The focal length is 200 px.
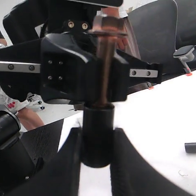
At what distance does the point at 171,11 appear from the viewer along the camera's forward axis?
4.866 ft

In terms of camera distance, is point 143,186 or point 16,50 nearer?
point 143,186

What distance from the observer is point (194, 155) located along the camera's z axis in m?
0.373

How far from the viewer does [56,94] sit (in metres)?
0.133

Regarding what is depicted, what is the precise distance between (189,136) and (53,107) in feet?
9.209

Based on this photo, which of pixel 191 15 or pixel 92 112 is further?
pixel 191 15

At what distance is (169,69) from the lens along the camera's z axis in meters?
1.523

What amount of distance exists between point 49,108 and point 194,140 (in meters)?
2.840

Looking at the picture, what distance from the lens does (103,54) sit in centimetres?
9.8

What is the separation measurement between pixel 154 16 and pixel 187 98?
1.160 meters

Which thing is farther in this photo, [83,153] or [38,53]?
[38,53]

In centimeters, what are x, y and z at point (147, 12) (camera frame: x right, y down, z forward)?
(38.3, -66.6, 153.6)

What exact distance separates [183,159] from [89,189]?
0.181m

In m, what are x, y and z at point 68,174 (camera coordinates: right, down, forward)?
(-0.010, 0.027, 0.072)

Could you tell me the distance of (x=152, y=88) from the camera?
27.61 inches

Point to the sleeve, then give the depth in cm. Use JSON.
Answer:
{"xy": [97, 132], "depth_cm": 10.2}

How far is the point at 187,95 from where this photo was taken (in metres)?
0.581

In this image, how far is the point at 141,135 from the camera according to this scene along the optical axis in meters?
0.478
